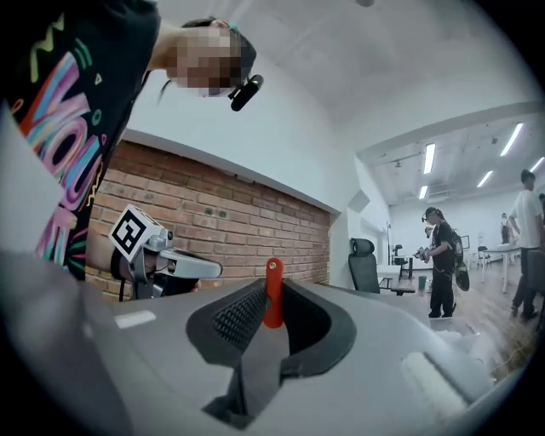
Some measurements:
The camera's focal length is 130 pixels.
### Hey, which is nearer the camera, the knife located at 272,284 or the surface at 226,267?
The knife located at 272,284.

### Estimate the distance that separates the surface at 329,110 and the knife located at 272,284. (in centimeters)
241.1 cm.

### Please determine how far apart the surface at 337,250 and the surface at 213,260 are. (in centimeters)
106.2 cm.

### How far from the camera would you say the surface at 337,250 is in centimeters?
112.2 cm.

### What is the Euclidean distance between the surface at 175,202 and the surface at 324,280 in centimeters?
125.7 cm.

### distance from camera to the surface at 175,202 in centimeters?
50.0 cm.

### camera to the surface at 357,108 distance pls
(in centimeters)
120.8 cm.

